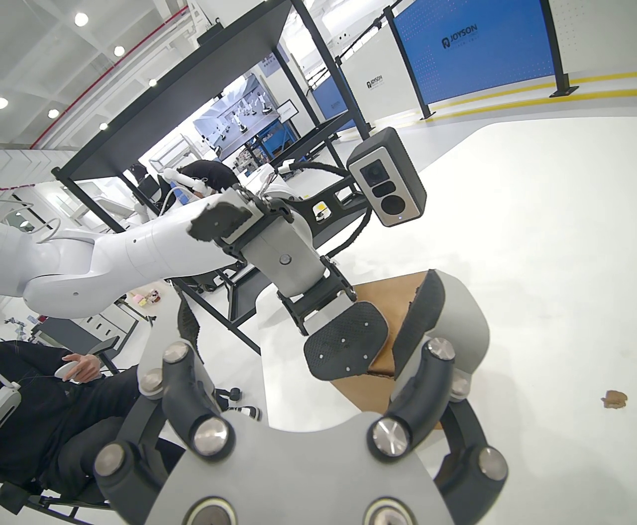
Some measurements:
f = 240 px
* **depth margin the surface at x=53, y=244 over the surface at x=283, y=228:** 13.0cm
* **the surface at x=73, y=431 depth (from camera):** 61.5cm
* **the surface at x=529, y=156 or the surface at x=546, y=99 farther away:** the surface at x=546, y=99
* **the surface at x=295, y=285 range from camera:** 17.9cm
